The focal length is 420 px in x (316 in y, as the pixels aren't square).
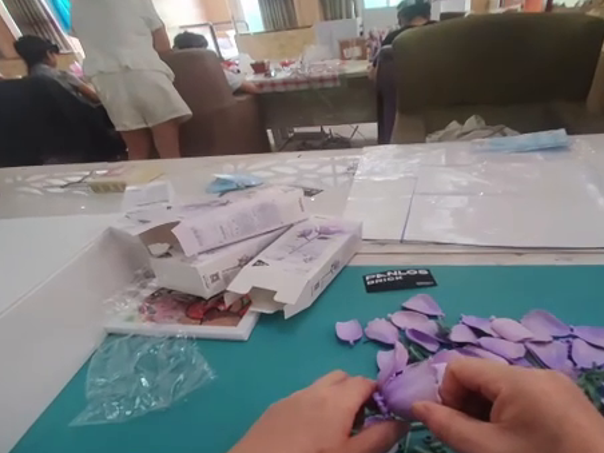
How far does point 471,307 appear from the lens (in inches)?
17.85

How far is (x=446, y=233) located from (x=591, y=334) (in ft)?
0.92

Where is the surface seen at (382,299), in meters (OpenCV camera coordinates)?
(0.100, 0.120, 0.498)

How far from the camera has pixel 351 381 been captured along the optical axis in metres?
0.27

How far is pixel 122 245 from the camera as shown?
0.56 meters

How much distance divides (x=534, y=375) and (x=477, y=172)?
0.74m

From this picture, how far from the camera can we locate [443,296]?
484 mm

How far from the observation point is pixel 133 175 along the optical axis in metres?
1.14

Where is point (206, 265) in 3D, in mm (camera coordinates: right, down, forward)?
(-111, 65, 510)

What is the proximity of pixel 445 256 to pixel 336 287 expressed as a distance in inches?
6.53

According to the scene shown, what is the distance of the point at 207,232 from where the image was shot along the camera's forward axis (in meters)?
0.52

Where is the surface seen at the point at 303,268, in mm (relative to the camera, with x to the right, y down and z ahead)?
(3, 68, 491)

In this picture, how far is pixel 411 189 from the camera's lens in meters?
0.82

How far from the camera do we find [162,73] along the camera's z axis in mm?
2460

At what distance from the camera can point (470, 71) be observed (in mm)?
1577
